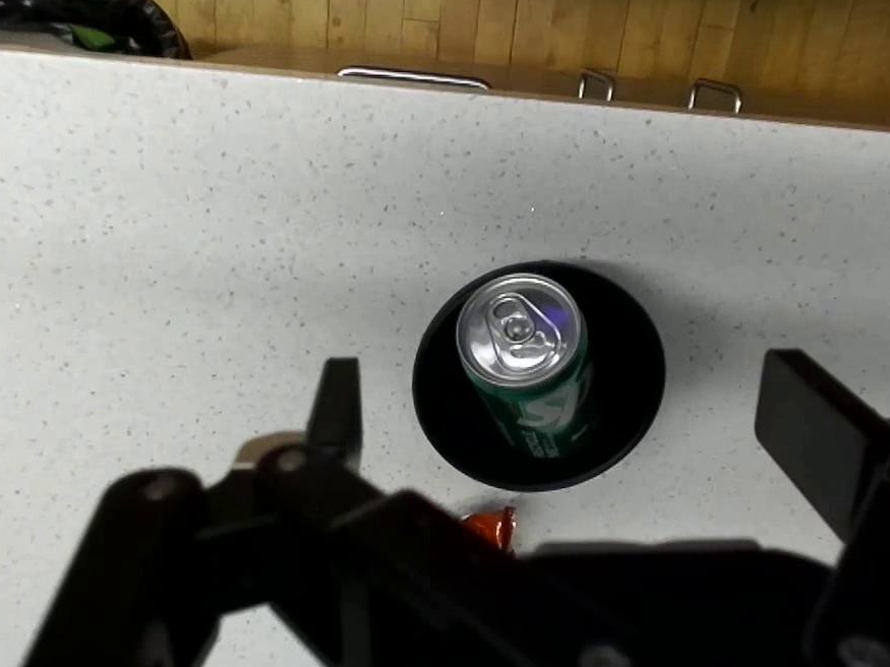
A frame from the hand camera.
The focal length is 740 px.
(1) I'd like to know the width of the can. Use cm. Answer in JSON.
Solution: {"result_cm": 5.0}
